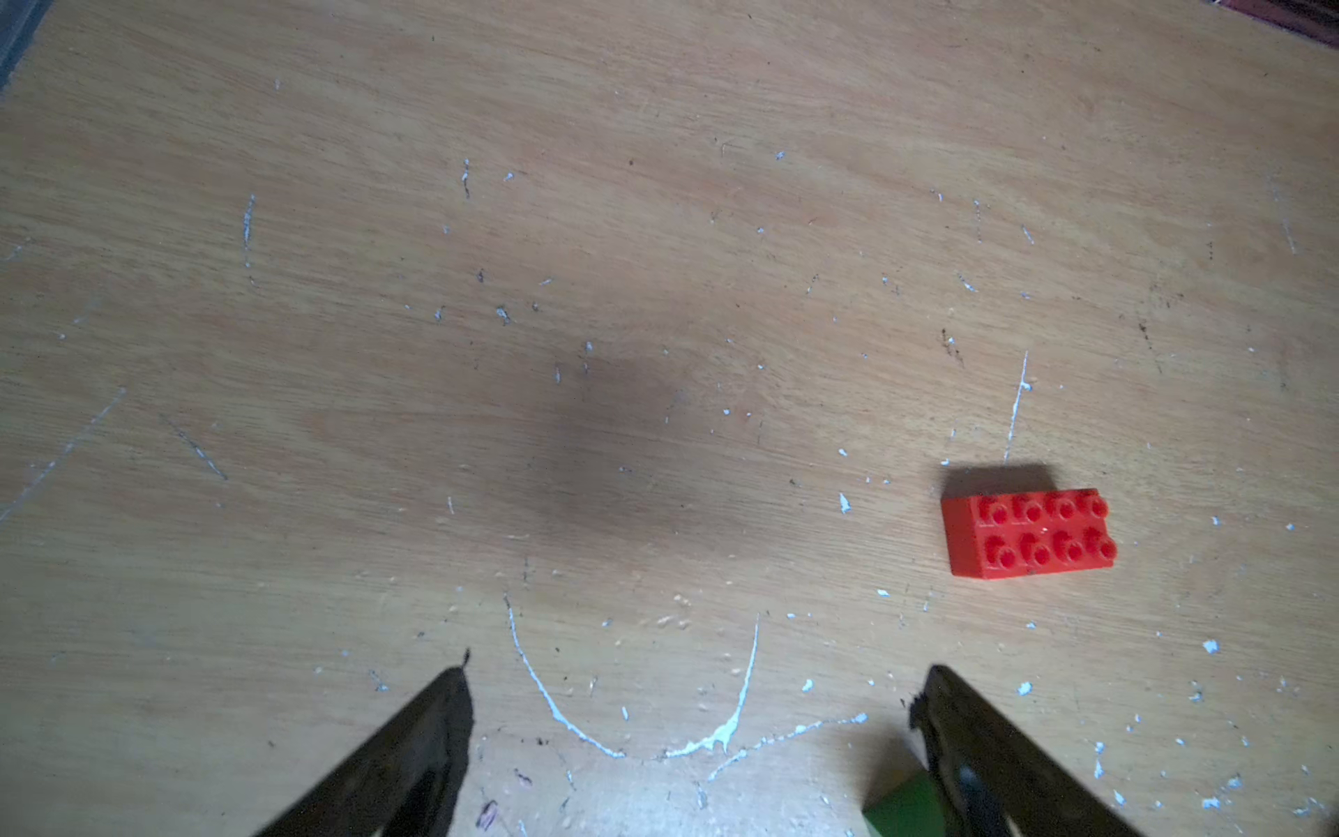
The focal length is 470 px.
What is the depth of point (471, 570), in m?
0.178
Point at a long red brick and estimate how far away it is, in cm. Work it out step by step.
Position in the image: (1030, 531)
Opposite edges: (946, 541), (1107, 527)
Size in the image = √((1107 - 946)² + (541 - 527)²) = 162 px
Real size ≈ 6.8 cm
Depth = focal length × real size / size in the image = 470 × 6.8 / 162 = 19.7 cm
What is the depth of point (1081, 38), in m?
0.291
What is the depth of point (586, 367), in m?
0.200
